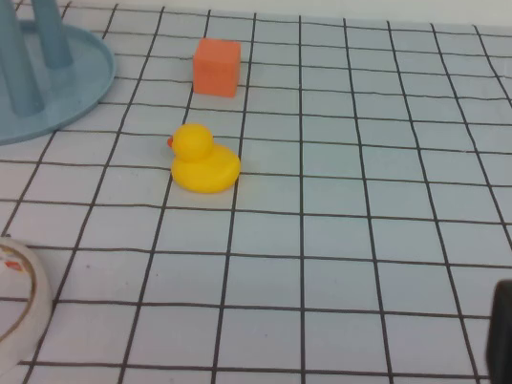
If the yellow duck and the tape roll traded places, would the tape roll end up to the right or left of the yellow duck? right
If the yellow duck and the tape roll traded places, would the tape roll end up to the left or right of the yellow duck? right
Reading the picture as a north-up map, is the tape roll further south than the yellow duck? yes
With y measured downward from the top of the image, whose center has the lower y number, the orange cube at 217,56 or the tape roll? the orange cube
